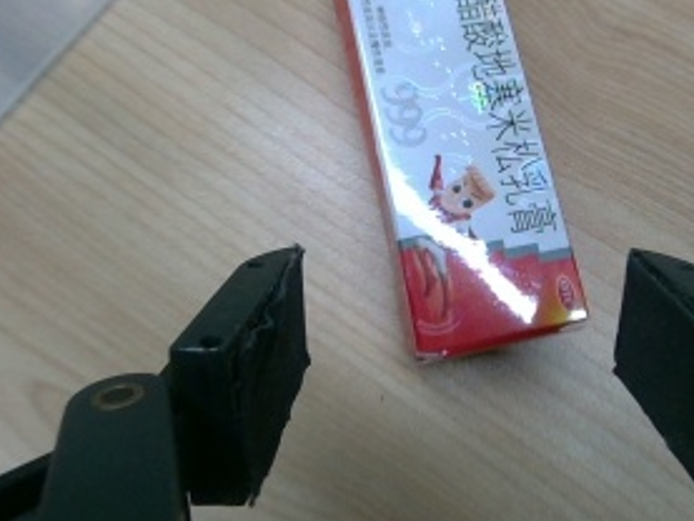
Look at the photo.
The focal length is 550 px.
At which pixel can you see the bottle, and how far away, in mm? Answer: No bottle in view, so I can't say.
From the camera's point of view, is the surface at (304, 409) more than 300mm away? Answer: No
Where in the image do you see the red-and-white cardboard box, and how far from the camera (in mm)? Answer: (454, 139), 128mm
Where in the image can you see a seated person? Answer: I can't answer that: there isn't a seated person in the photo.
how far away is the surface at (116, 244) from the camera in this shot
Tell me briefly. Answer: About 156mm from the camera.
